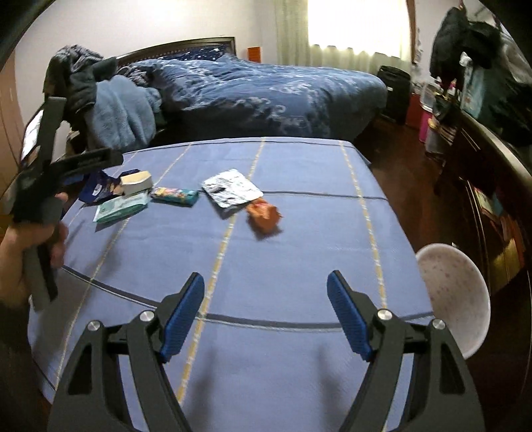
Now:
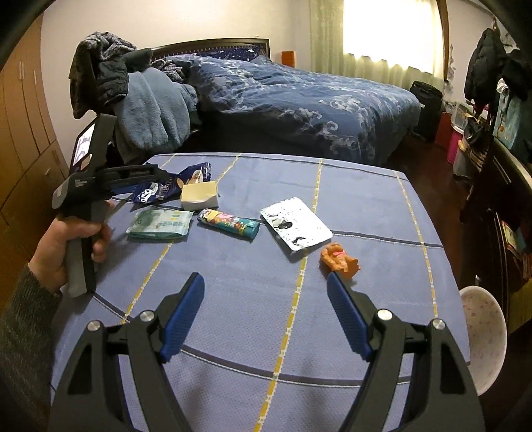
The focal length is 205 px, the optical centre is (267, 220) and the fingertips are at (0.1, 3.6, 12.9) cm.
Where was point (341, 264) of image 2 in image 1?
[263, 213]
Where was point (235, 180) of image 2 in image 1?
[186, 163]
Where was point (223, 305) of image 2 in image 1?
[161, 257]
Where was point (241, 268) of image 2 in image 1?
[180, 227]
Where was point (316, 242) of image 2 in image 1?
[245, 200]
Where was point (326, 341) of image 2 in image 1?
[250, 282]
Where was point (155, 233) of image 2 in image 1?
[120, 211]
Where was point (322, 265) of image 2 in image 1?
[249, 218]
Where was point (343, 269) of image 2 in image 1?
[264, 216]
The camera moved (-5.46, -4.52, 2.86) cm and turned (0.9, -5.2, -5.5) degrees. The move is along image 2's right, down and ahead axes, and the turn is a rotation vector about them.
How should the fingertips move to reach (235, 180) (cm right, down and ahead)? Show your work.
In image 1: (186, 163)
Lens distortion: too large to triangulate
Depth ≈ 32.2 cm
Right of the camera ≈ -5.0 cm
Down from the camera ≈ -6.5 cm
Offset = (right, down, depth) − fingertips = (-5.0, -6.5, 32.2) − (0.1, 3.6, 12.9) = (-5.1, -10.1, 19.3) cm
Between the fingers? no
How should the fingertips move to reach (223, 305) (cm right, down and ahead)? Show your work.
In image 1: (161, 257)
Lens distortion: too large to triangulate
Depth ≈ 17.4 cm
Right of the camera ≈ -4.1 cm
Down from the camera ≈ 7.8 cm
Offset = (right, down, depth) − fingertips = (-4.1, 7.8, 17.4) − (0.1, 3.6, 12.9) = (-4.2, 4.2, 4.5) cm
Between the fingers? no
